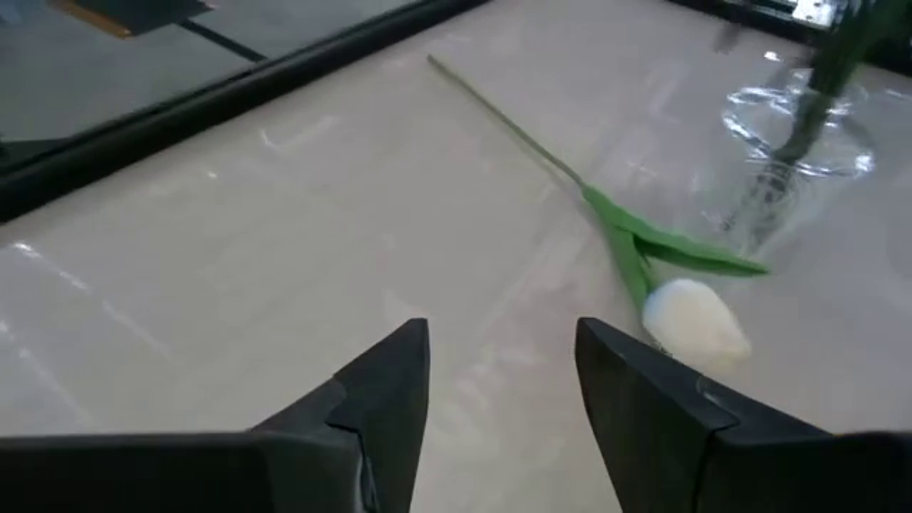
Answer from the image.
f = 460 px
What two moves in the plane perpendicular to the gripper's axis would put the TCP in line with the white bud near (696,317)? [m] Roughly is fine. right 0.09 m; down 0.03 m
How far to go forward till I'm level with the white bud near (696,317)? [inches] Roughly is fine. 3 in
